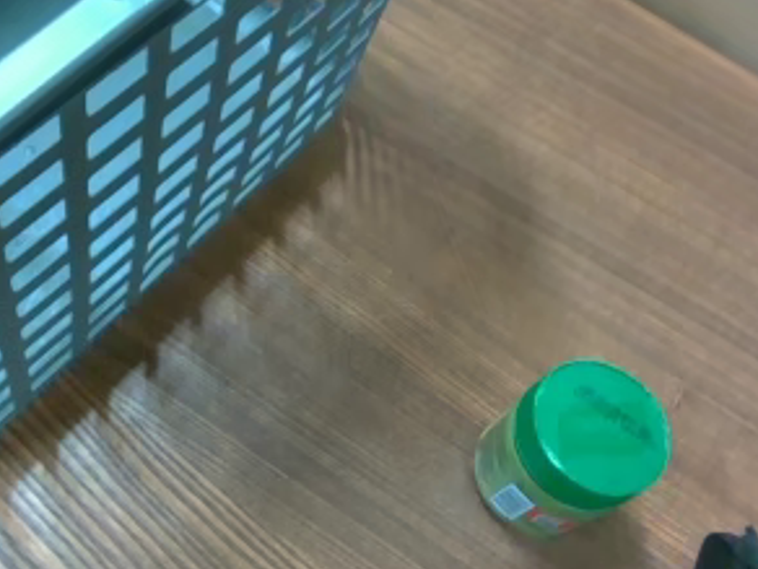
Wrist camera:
Does the jar have a width larger than 4 in?
No

Determine the length of the jar. Measure in inches. Tell me briefly.
3.8 in, roughly.

